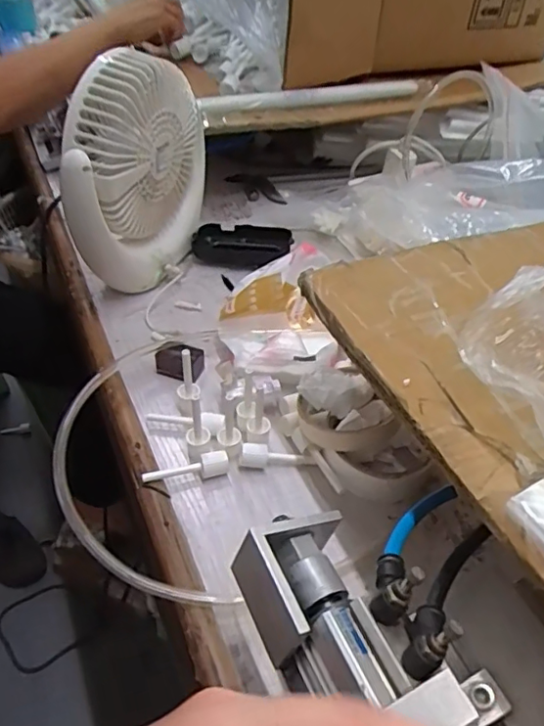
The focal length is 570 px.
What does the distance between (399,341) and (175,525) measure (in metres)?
0.20

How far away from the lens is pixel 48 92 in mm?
637

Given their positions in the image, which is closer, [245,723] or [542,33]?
[245,723]

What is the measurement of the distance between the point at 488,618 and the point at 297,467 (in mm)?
181

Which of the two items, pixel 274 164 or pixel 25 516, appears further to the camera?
pixel 25 516

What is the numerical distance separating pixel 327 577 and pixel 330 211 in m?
0.46

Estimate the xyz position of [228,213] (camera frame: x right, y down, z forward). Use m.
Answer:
(-0.057, -0.194, 0.737)

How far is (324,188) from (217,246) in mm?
231

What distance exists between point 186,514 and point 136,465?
0.191ft

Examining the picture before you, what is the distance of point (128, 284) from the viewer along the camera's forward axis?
59.4 cm

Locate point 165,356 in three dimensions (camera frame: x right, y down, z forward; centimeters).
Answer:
(-9.5, -0.6, 50.5)

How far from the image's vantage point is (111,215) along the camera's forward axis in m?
0.54

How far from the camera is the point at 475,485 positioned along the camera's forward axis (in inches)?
10.59

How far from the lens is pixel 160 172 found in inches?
22.02

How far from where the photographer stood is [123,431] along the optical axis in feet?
1.50

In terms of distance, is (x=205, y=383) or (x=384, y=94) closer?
(x=205, y=383)

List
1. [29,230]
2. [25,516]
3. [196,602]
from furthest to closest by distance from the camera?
1. [25,516]
2. [29,230]
3. [196,602]

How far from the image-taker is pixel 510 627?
298 mm

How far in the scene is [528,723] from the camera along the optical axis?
0.27 meters

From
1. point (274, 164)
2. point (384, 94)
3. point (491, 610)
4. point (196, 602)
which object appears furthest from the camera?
point (274, 164)

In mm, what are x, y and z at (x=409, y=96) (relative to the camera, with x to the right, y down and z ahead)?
(182, -352, 749)

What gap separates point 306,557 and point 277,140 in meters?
0.69

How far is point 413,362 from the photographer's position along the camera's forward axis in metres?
0.33
